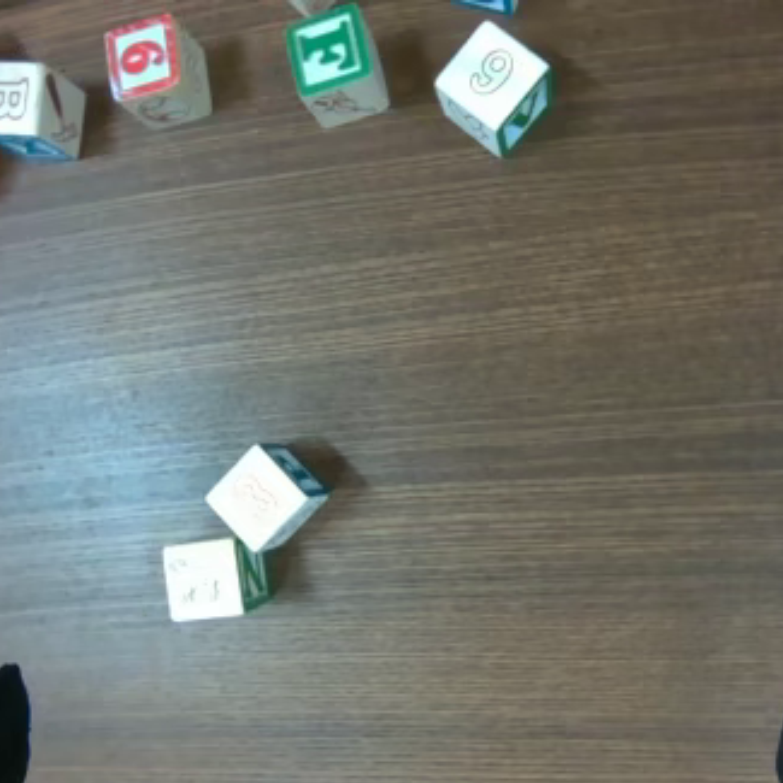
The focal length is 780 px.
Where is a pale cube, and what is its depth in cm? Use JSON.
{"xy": [271, 492], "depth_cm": 29.4}
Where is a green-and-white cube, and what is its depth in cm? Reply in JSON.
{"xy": [215, 569], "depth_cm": 29.7}
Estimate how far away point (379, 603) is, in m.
0.315
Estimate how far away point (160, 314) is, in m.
0.338
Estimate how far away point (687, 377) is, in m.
0.294
